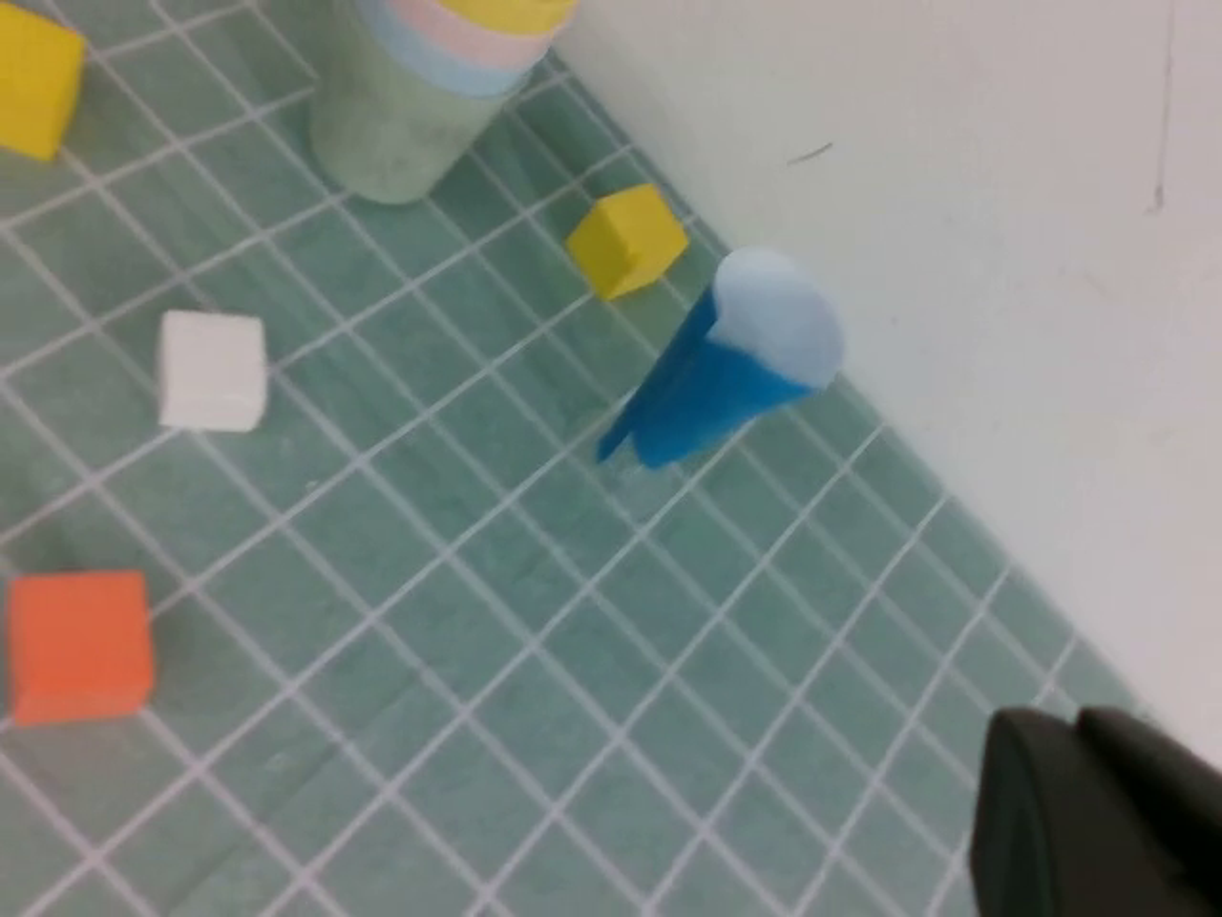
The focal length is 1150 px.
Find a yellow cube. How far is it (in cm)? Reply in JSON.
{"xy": [631, 239], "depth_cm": 53.9}
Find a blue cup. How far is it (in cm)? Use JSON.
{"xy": [757, 344], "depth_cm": 41.3}
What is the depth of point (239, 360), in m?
0.415
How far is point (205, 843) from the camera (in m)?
0.365
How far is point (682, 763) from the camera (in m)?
0.463
